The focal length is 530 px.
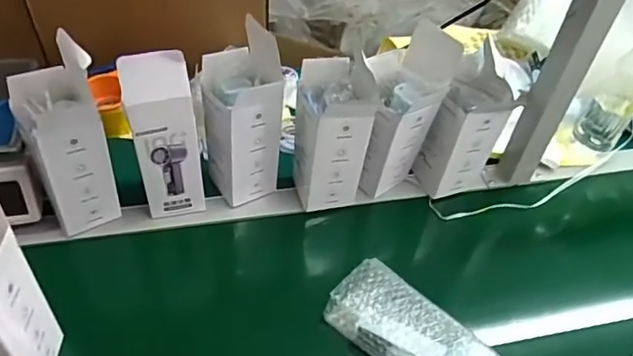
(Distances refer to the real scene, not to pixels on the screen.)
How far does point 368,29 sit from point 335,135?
3.985 ft

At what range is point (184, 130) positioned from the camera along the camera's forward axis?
2.027 ft

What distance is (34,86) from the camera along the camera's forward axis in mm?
590

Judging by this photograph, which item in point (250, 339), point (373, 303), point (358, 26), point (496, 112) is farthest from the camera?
point (358, 26)

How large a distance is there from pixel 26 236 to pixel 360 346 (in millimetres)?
425

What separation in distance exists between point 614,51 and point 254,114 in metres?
0.542

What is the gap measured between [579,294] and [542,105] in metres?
0.687

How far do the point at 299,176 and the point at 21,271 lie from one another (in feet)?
1.216

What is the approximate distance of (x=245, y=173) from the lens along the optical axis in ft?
2.309

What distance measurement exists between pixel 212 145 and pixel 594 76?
1.943 feet

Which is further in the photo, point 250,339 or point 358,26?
point 358,26

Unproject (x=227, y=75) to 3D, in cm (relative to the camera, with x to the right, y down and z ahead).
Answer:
(-10.8, -12.4, 64.7)

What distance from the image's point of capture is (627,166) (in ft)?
2.788

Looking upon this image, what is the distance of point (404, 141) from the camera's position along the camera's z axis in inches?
27.22

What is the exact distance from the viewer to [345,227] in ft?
2.629

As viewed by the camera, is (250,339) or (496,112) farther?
(250,339)

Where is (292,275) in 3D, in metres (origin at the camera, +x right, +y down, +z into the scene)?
(-0.037, 0.148, 0.815)

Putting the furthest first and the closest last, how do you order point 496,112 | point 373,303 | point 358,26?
point 358,26
point 496,112
point 373,303

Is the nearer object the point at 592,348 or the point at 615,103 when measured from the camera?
the point at 592,348

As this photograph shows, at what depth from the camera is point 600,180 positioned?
99.6cm

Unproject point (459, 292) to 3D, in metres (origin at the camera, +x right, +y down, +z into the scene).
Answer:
(0.273, 0.217, 1.016)

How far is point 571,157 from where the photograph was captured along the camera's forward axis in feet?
2.835

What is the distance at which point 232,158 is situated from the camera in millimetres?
672
